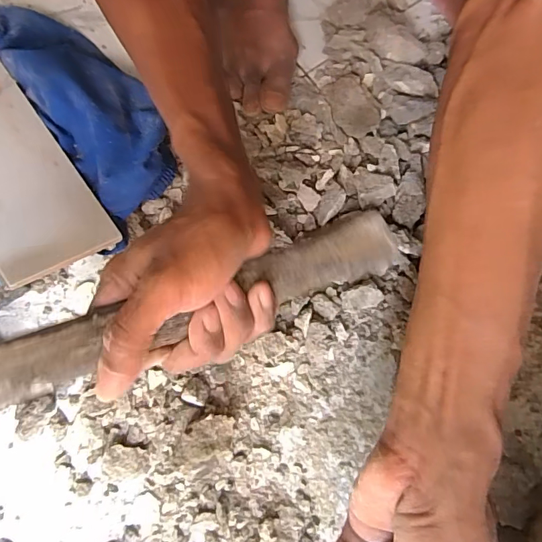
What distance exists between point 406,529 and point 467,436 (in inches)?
2.10

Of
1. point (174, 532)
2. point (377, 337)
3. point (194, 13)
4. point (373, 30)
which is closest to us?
point (194, 13)

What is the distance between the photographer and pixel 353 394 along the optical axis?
1.272 ft

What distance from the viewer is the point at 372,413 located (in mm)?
385

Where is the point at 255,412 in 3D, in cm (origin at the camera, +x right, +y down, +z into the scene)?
(-1.4, 11.2, 37.7)

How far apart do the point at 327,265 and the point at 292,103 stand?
231mm

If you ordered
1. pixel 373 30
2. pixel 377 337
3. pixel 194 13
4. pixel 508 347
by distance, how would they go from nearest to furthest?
1. pixel 508 347
2. pixel 194 13
3. pixel 377 337
4. pixel 373 30

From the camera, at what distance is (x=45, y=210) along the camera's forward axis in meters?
0.360

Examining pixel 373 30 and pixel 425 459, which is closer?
pixel 425 459

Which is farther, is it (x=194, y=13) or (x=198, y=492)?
(x=198, y=492)

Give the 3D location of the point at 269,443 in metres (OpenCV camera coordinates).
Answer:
(-0.002, 0.134, 0.373)

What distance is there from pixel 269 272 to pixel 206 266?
0.050 m

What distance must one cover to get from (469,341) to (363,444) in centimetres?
18.1

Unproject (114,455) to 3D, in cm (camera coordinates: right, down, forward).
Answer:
(-11.8, 13.6, 34.9)

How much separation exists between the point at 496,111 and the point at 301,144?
0.735ft

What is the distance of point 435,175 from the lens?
242 mm

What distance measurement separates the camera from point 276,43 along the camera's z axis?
42.2cm

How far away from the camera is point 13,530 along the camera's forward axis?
13.63 inches

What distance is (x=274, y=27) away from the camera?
16.59 inches

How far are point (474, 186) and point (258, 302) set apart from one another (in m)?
0.125

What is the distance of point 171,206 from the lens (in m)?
0.403

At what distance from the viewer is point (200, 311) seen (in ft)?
0.798

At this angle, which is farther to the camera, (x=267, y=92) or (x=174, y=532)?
(x=267, y=92)
